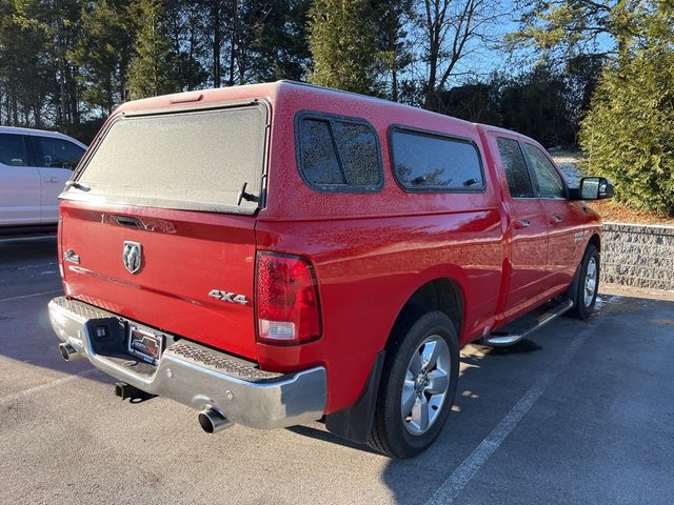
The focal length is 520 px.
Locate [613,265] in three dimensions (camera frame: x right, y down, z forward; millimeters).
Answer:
(4411, 210, 8242)

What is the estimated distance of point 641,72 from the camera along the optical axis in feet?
28.5

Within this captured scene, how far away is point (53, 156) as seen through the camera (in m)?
8.59

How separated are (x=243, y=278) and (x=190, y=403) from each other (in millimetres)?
681

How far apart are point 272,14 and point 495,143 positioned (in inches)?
782

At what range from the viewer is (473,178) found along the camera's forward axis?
3.69 meters

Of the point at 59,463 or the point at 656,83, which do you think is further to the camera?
the point at 656,83

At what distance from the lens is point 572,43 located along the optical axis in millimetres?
13602

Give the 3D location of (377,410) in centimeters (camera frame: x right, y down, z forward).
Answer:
(22, 85, 278)

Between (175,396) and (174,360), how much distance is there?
190mm

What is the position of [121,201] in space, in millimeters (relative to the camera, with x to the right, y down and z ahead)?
(-1174, -278, 2816)

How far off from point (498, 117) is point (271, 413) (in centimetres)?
1561

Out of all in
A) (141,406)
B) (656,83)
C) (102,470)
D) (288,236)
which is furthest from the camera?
(656,83)

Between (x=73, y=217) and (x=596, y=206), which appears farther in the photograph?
(x=596, y=206)

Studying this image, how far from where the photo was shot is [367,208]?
8.50 feet

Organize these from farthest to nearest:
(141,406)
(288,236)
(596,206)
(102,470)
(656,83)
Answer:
1. (596,206)
2. (656,83)
3. (141,406)
4. (102,470)
5. (288,236)

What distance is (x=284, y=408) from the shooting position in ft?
7.30

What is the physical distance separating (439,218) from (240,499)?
1902mm

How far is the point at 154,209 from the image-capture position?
8.56 feet

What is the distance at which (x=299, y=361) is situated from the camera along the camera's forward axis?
2283 mm

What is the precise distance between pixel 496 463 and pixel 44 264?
773 centimetres

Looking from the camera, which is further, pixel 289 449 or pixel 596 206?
pixel 596 206

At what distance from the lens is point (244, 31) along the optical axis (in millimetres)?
21781
